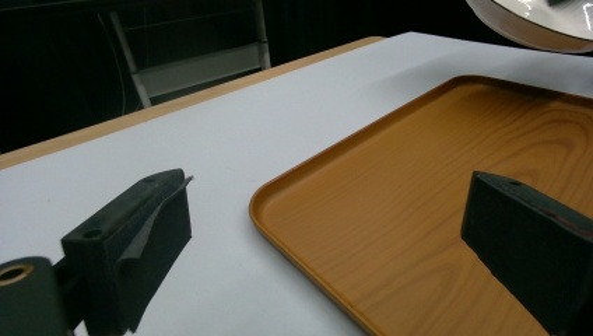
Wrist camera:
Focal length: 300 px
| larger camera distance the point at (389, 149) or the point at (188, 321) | point at (389, 149) |
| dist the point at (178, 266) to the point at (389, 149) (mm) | 219 |
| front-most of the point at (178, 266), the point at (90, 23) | point at (178, 266) |
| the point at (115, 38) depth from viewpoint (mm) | 1267 |
